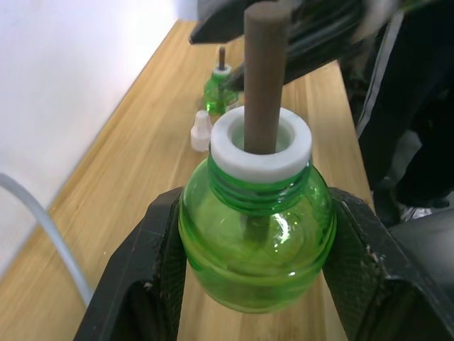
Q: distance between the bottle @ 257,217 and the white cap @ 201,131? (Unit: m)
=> 0.214
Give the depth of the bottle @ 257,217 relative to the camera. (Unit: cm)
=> 6.5
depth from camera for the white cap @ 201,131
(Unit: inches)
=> 10.7
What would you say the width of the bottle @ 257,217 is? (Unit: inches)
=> 1.6
